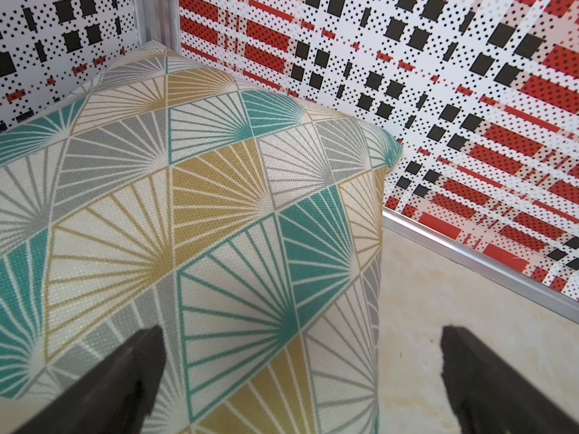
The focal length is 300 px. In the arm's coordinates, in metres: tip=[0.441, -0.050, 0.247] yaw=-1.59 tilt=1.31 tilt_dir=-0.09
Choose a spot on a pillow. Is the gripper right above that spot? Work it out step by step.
Pillow: pixel (145, 187)
Going straight down, the gripper lands at: (253, 416)
Gap right in the picture ≈ -0.090 m
Gap up in the picture ≈ 0.108 m
Picture right, in the arm's axes = (cos(yaw), sin(yaw)) = (cos(-1.59), sin(-1.59)) = (-0.019, -1.000)
Picture up, in the arm's axes = (-sin(yaw), cos(yaw)) = (1.000, -0.019)
Move = gap right × picture right + gap up × picture up = -0.090 × (-0.019, -1.000) + 0.108 × (1.000, -0.019) = (0.110, 0.088) m
New position = tip + move = (0.441, -0.050) + (0.110, 0.088) = (0.551, 0.038) m
Distance to move = √(0.110² + 0.088²) = 0.141 m
Lined up (within 0.02 m)? 0.141 ≥ 0.02, so no
